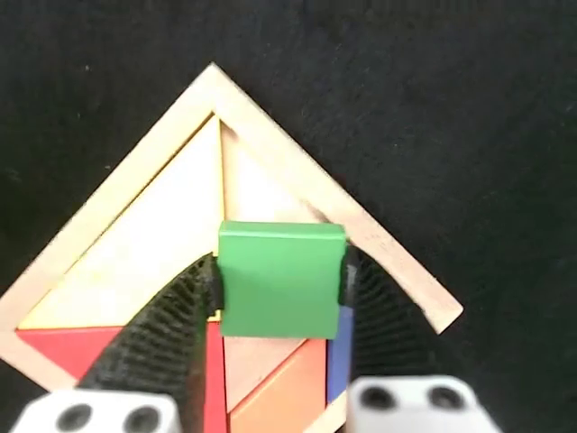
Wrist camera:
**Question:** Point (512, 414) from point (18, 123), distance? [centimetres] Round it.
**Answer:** The distance is about 22 centimetres.

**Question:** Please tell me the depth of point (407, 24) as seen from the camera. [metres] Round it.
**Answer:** About 0.14 metres.

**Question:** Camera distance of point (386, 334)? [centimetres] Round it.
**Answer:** It's about 9 centimetres away.

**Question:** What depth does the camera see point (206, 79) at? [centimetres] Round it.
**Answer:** Close to 13 centimetres.

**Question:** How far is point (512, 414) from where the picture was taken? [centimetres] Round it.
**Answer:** 17 centimetres from the camera.

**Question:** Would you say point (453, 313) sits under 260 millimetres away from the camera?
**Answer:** Yes.

